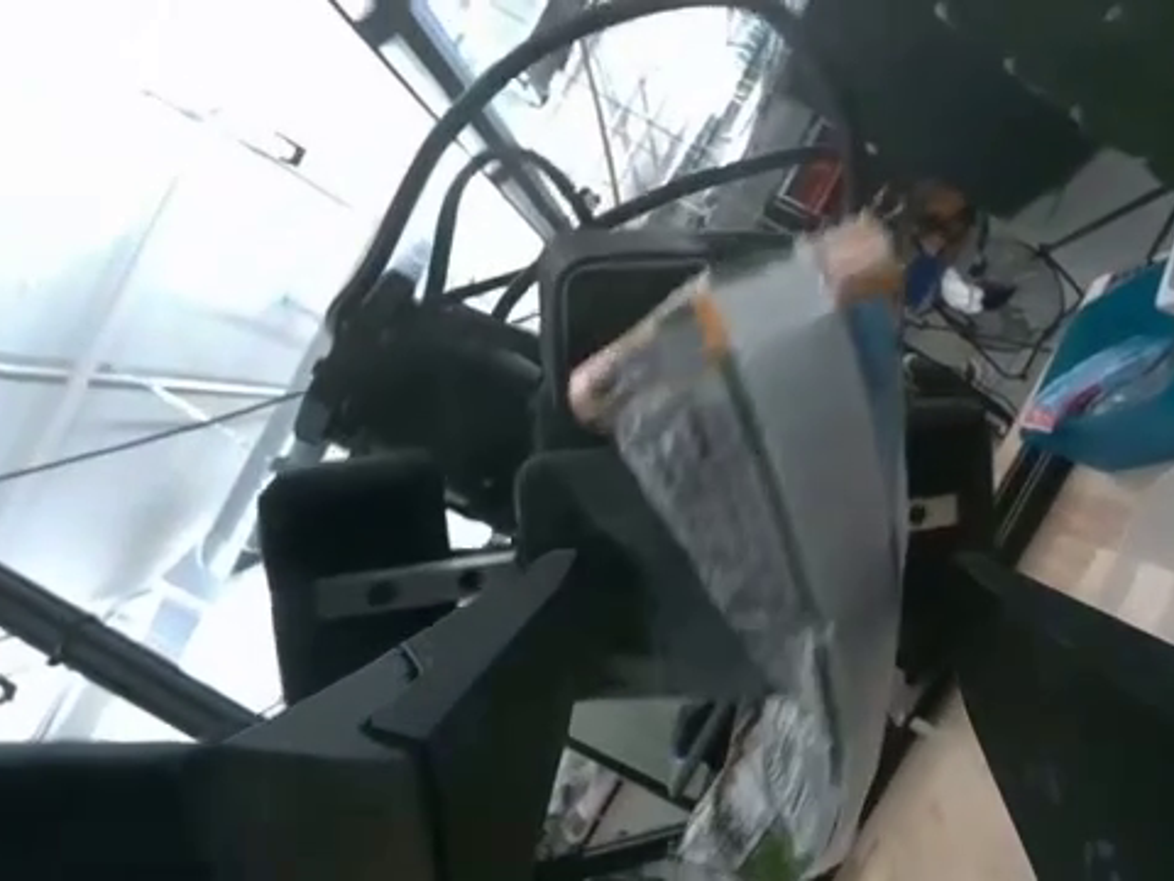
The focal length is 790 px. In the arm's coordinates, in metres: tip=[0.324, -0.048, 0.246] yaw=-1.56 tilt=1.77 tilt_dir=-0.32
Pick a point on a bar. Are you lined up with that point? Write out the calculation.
Bar: pixel (759, 466)
Where the gripper would land if lowered vertically: (810, 607)
Error right in the picture ≈ 0.012 m, after correcting for the viewing angle (in raw pixels, the point is left of the landing spot)
Error up in the picture ≈ -0.007 m, after correcting for the viewing angle (in raw pixels, the point is above the landing spot)
Picture right, in the arm's axes = (cos(yaw), sin(yaw)) = (cos(-1.56), sin(-1.56)) = (0.011, -1.000)
Picture up, in the arm's axes = (-sin(yaw), cos(yaw)) = (1.000, 0.011)
Move = error right × picture right + error up × picture up = 0.012 × (0.011, -1.000) + (-0.007) × (1.000, 0.011) = (-0.007, -0.012) m
New position = tip + move = (0.324, -0.048) + (-0.007, -0.012) = (0.317, -0.060) m
Distance to move = √((-0.007)² + (-0.012)²) = 0.014 m
Lined up (within 0.02 m)? 0.014 < 0.02, so yes
